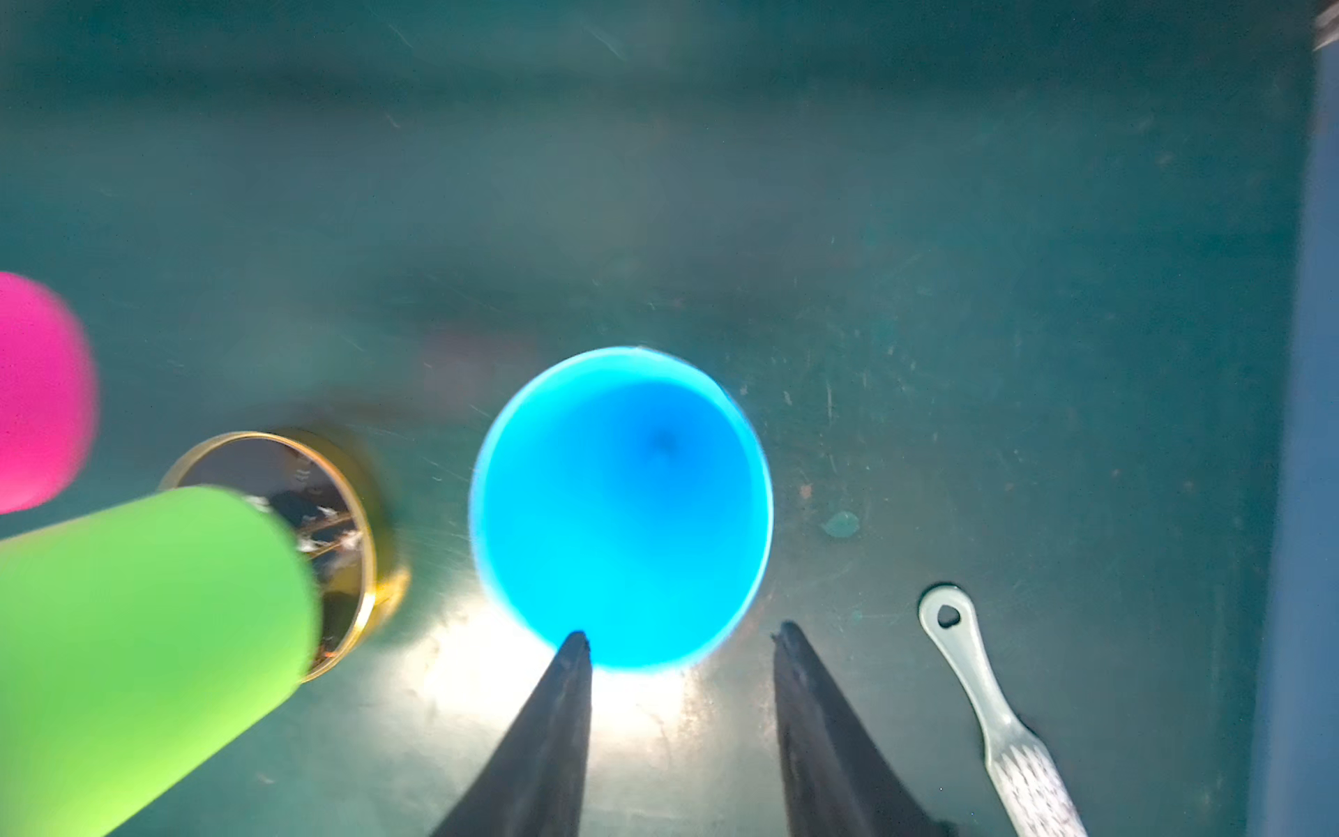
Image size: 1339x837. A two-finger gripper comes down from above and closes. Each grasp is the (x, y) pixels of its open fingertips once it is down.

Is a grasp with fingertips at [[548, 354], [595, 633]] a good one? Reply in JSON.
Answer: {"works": true}

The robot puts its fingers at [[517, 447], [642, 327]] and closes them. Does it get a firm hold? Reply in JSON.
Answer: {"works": false, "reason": "finger_hits_object"}

